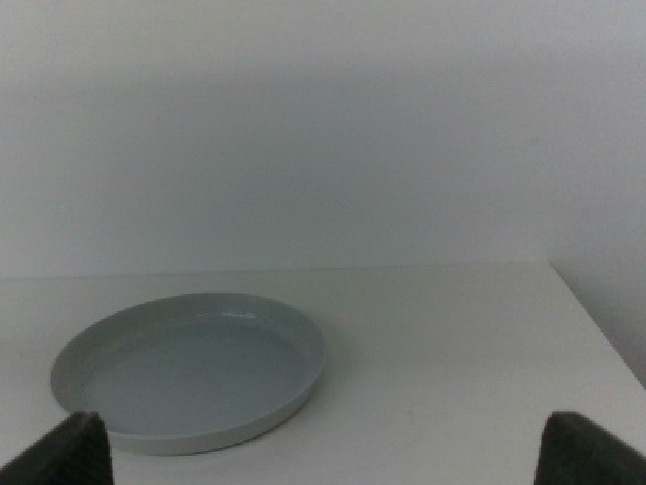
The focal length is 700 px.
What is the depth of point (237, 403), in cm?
45.9
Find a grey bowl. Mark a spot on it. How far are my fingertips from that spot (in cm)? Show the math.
Where the fingertips would meet: at (325, 464), depth: about 11.9 cm
Grey bowl: at (195, 366), depth: about 50.0 cm
Forward = object depth - fingertip depth = 50.0 - 11.9 = 38.1 cm
Right of the fingertips: about -7.2 cm
Down from the fingertips: about 3.2 cm
Total distance = sqrt(forward^2 + right^2 + down^2) = sqrt(38.1^2 + (-7.2)^2 + 3.2^2) = 38.9 cm
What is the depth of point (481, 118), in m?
0.601
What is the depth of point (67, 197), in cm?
64.2
